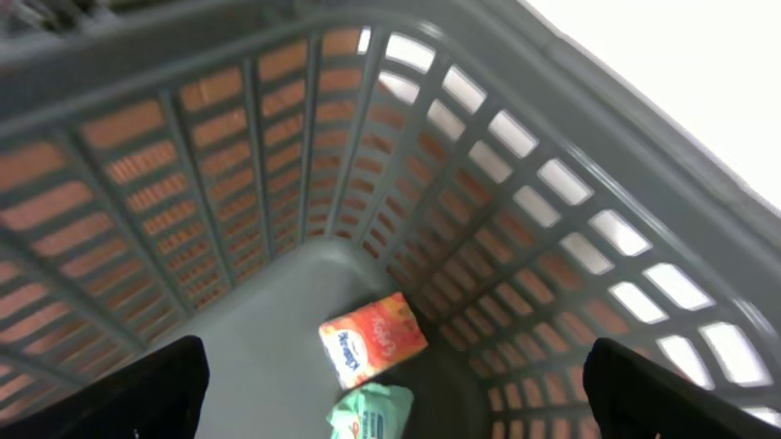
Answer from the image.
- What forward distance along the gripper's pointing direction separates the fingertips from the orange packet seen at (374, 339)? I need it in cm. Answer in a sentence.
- Along the tool axis, the orange packet seen at (374, 339) sits beyond the tool tip by 17.0 cm.
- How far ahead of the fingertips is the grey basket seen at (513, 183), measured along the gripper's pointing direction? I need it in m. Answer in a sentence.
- The forward distance from the fingertips along the approach axis to the grey basket seen at (513, 183) is 0.126 m.
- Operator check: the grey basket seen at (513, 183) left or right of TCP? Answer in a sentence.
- To center on the grey basket seen at (513, 183), the arm must translate right.
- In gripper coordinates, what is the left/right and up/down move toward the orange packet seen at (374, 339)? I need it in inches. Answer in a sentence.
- Aligning the claw with the orange packet seen at (374, 339) in the gripper's own frame takes 0.6 in left and 5.9 in down.
